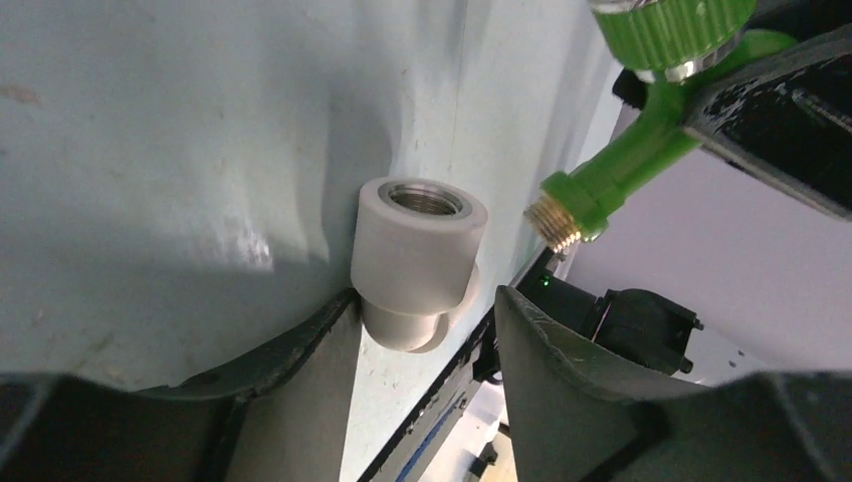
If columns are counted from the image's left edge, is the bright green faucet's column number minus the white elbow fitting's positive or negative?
positive

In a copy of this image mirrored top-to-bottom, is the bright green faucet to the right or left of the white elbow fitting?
right

